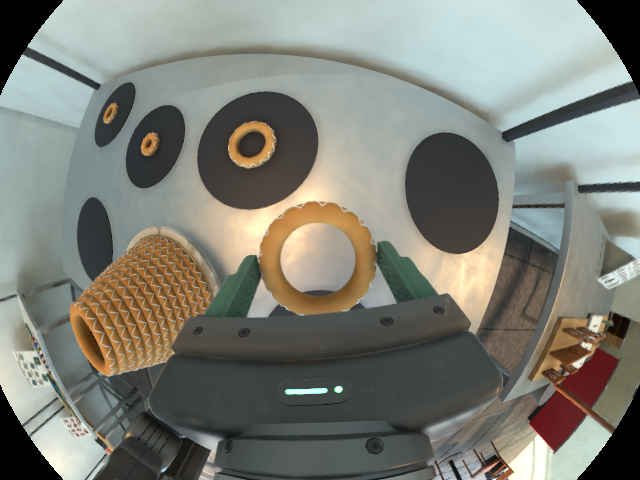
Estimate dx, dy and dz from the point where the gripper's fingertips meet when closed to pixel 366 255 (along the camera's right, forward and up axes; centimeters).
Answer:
(3.6, -0.9, 0.4)

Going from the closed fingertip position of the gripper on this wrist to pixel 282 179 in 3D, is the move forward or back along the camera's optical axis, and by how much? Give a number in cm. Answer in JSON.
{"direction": "forward", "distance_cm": 15.9}

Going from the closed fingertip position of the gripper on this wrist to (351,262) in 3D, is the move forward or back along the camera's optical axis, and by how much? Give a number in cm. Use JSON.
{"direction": "forward", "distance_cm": 17.6}

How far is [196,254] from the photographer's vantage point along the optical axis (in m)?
0.293

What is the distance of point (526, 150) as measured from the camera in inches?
14.53

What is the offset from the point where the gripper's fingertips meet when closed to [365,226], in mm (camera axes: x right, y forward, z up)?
(35, -9, 25)

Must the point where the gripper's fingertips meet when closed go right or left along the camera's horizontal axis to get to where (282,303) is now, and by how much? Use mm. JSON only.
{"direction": "left", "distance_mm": 28}

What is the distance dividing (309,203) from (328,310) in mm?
83

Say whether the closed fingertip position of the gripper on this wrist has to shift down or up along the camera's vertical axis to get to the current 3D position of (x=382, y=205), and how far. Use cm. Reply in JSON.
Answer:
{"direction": "up", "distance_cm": 7.1}

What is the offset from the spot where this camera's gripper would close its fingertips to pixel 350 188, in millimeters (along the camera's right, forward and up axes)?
(50, 164, 97)

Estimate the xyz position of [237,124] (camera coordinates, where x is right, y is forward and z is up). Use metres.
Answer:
(-0.144, 0.312, 0.201)

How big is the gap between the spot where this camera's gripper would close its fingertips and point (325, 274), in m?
0.183

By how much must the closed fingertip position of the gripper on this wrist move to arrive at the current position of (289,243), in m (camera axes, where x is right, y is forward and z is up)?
(-0.047, 0.173, 0.010)

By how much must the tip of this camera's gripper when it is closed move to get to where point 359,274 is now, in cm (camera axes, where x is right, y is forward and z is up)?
(3.2, -0.7, -1.1)

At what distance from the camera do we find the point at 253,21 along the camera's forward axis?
0.243 meters

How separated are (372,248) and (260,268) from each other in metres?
0.086

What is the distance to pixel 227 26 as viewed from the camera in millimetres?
250

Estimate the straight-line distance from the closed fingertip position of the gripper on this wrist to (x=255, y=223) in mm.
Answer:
203

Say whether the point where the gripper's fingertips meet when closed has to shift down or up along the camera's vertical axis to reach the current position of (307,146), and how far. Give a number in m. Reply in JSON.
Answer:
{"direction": "up", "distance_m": 0.165}
